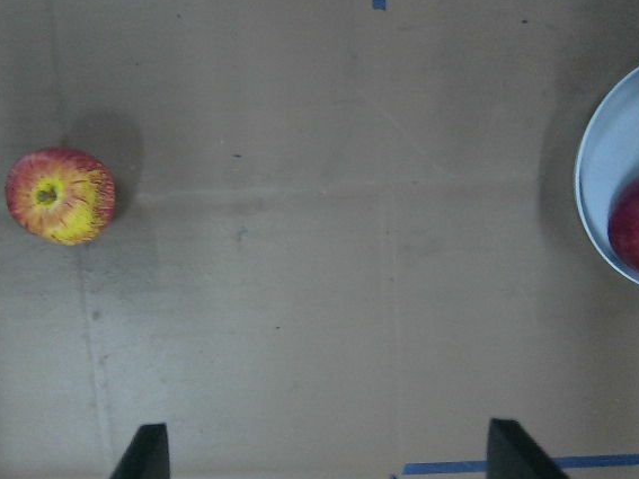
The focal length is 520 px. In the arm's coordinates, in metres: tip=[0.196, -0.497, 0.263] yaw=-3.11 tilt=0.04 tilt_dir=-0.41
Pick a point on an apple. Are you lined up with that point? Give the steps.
Apple: pixel (60, 188)
Where the gripper would land: (313, 292)
Offset right in the image ≈ -0.171 m
Offset up in the image ≈ 0.083 m
Image right, in the arm's axes = (cos(yaw), sin(yaw)) = (cos(-3.11), sin(-3.11)) = (-1.000, -0.032)
Image up, in the arm's axes = (-sin(yaw), cos(yaw)) = (0.032, -1.000)
Move = offset right × image right + offset up × image up = -0.171 × (-1.000, -0.032) + 0.083 × (0.032, -1.000) = (0.174, -0.078) m
Target = tip + move = (0.196, -0.497) + (0.174, -0.078) = (0.370, -0.575) m
Distance to move = √(0.174² + (-0.078)²) = 0.191 m
Lined up (within 0.02 m)? 0.191 ≥ 0.02, so no
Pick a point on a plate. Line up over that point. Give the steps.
Plate: pixel (611, 154)
Where the gripper would land: (313, 292)
Offset right in the image ≈ 0.228 m
Offset up in the image ≈ 0.105 m
Image right, in the arm's axes = (cos(yaw), sin(yaw)) = (cos(-3.11), sin(-3.11)) = (-1.000, -0.032)
Image up, in the arm's axes = (-sin(yaw), cos(yaw)) = (0.032, -1.000)
Move = offset right × image right + offset up × image up = 0.228 × (-1.000, -0.032) + 0.105 × (0.032, -1.000) = (-0.225, -0.112) m
Target = tip + move = (0.196, -0.497) + (-0.225, -0.112) = (-0.029, -0.609) m
Distance to move = √((-0.225)² + (-0.112)²) = 0.251 m
Lined up to begin with (within 0.02 m)? 0.251 ≥ 0.02, so no
